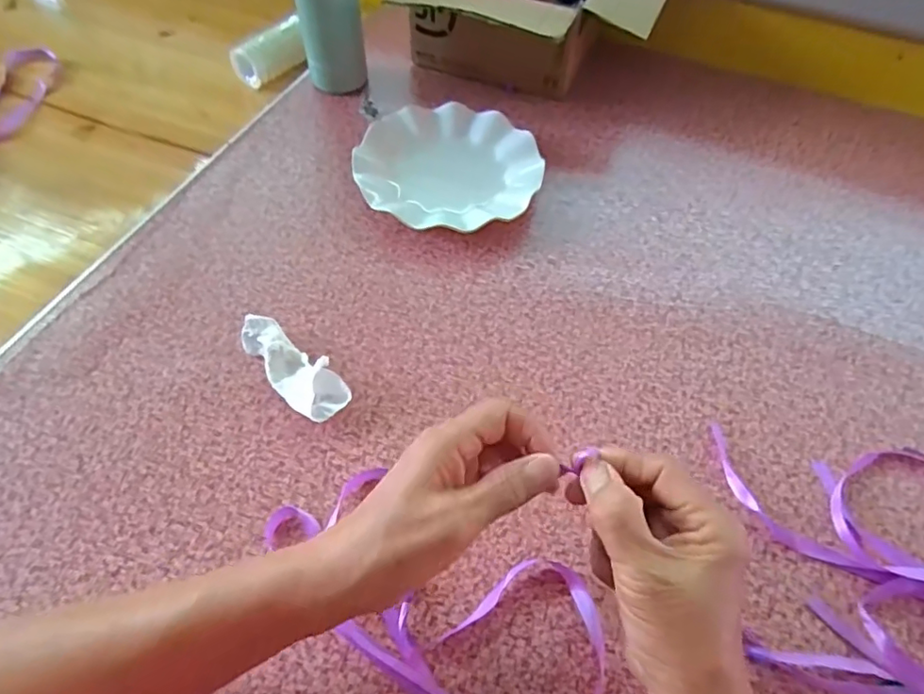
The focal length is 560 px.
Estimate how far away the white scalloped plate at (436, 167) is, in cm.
56.1
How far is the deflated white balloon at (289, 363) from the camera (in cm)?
42.9
